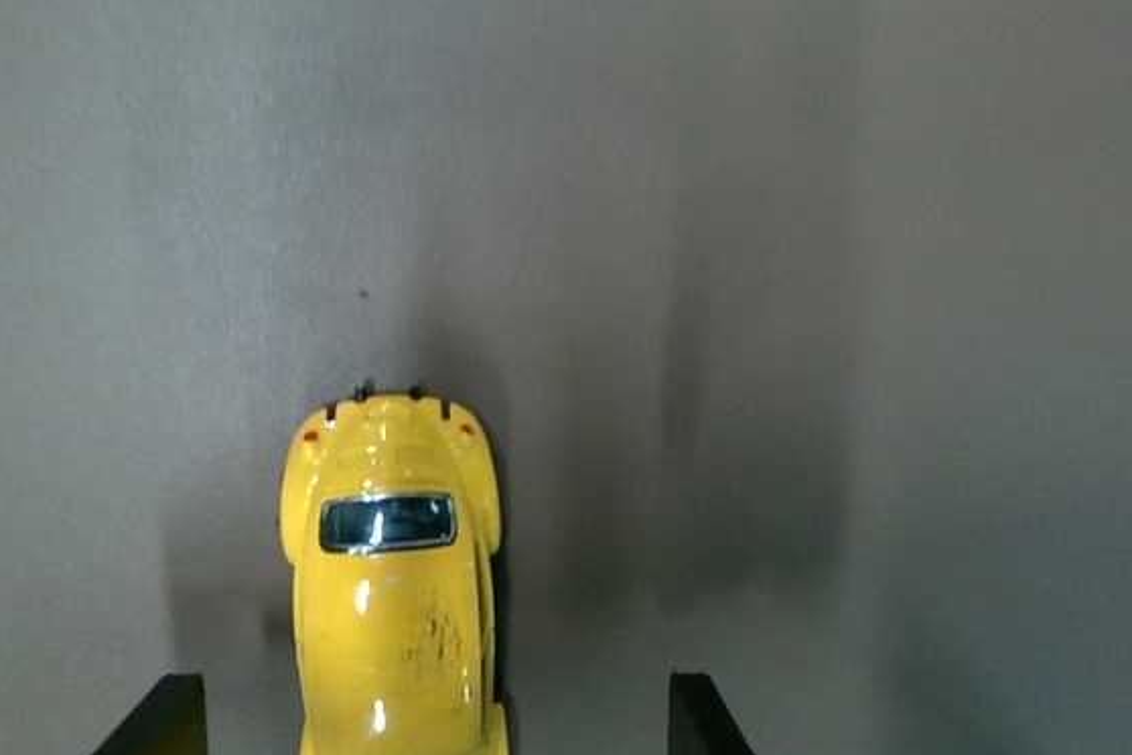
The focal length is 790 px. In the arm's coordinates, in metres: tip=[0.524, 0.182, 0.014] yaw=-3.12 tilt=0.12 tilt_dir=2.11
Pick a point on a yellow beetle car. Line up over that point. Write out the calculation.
Yellow beetle car: at (390, 504)
Spot straight below the gripper: (439, 689)
Offset right in the image ~ -0.008 m
Offset up in the image ~ 0.044 m
Image right, in the arm's axes = (cos(yaw), sin(yaw)) = (cos(-3.12), sin(-3.12)) = (-1.000, -0.022)
Image up, in the arm's axes = (-sin(yaw), cos(yaw)) = (0.022, -1.000)
Move = offset right * image right + offset up * image up = -0.008 * (-1.000, -0.022) + 0.044 * (0.022, -1.000) = (0.009, -0.044) m
New position = tip + move = (0.524, 0.182) + (0.009, -0.044) = (0.533, 0.138) m
Distance to move = sqrt(0.009**2 + (-0.044)**2) = 0.045 m
Already lined up (within 0.02 m)? 0.045 >= 0.02, so no
